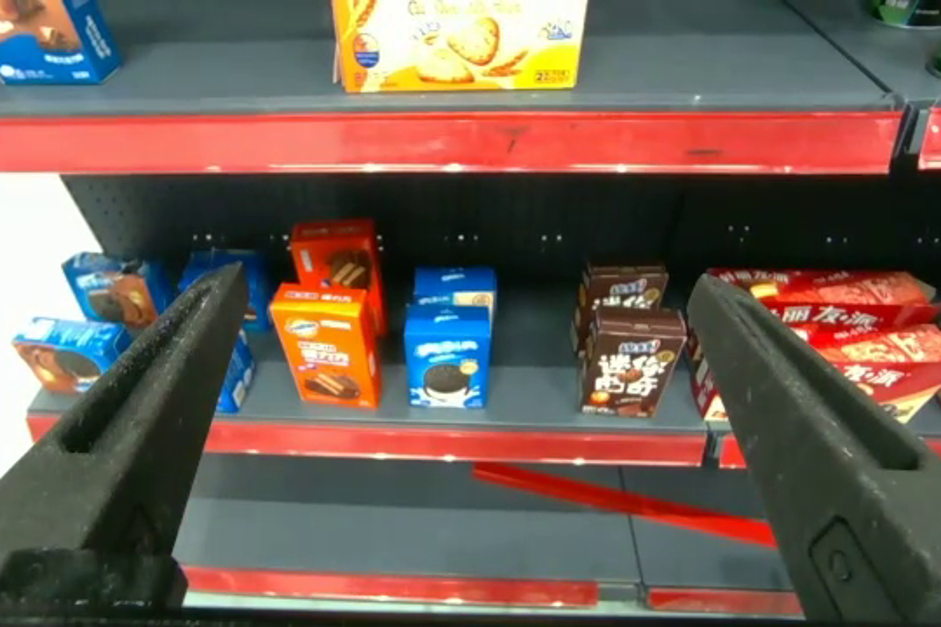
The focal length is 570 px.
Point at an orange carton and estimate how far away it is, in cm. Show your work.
Location: (321, 316)
Edges: (287, 352), (375, 340)
Apparent size = √((375 - 287)² + (352 - 340)²) = 89 px
Actual size ≈ 10.7 cm
Depth = focal length × actual size / apparent size = 570 × 10.7 / 89 = 68.5 cm
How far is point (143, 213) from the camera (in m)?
0.873
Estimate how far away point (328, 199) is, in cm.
83.1
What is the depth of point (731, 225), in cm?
80.7
